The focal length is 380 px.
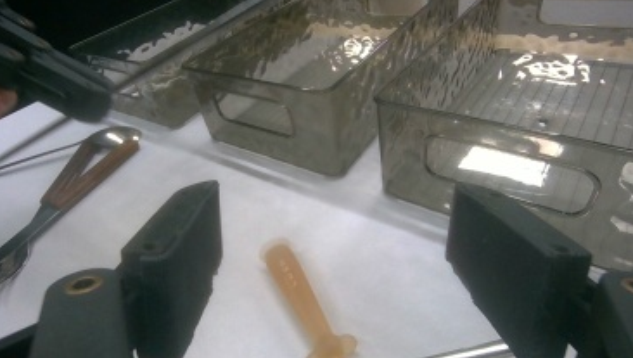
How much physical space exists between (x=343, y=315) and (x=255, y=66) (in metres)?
0.28

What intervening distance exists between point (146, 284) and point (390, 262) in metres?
0.18

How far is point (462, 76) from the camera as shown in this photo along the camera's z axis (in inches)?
13.54

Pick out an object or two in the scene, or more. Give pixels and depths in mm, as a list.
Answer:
- spoon [301, 305]: 204 mm
- fork [0, 262]: 270 mm

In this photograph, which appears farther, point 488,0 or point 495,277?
point 488,0

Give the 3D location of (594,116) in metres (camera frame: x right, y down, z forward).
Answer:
(0.219, -0.049, 0.305)

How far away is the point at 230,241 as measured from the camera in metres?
0.26

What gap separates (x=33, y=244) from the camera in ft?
0.94

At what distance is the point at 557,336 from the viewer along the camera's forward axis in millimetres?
71

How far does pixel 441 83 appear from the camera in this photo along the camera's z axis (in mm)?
307

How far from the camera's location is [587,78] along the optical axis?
34.8 centimetres

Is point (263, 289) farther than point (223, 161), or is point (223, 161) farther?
point (223, 161)

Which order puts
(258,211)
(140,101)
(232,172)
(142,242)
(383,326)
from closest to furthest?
1. (142,242)
2. (383,326)
3. (258,211)
4. (232,172)
5. (140,101)

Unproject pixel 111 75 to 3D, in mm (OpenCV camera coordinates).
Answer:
(-219, -111, 391)

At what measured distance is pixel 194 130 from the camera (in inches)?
15.03

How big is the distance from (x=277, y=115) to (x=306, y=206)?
86 millimetres

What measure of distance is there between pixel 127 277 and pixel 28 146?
0.46m

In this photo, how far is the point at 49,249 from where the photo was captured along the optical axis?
0.914 feet
